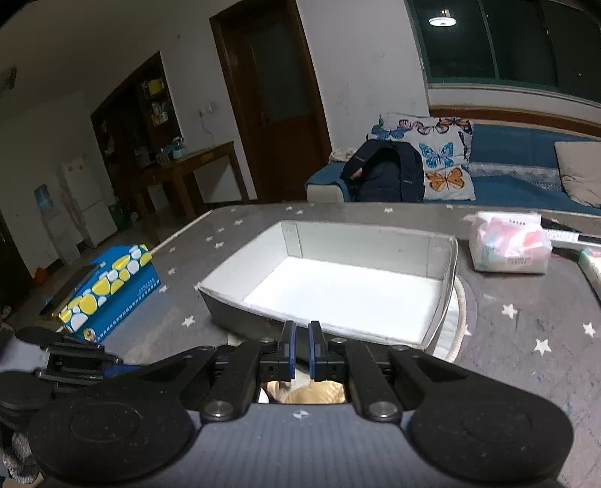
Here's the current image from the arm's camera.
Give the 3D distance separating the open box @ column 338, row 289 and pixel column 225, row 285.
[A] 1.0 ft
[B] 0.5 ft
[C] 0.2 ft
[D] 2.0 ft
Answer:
B
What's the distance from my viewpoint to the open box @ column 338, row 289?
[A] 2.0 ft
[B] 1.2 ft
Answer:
B
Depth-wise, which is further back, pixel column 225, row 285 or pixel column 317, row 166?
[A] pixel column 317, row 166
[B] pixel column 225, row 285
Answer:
A
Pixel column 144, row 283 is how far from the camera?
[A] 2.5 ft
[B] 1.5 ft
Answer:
B
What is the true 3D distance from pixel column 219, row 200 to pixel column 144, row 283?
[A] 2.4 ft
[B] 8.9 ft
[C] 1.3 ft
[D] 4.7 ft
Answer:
B
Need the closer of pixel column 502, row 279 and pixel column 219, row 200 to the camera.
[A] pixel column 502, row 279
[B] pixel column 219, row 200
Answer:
A
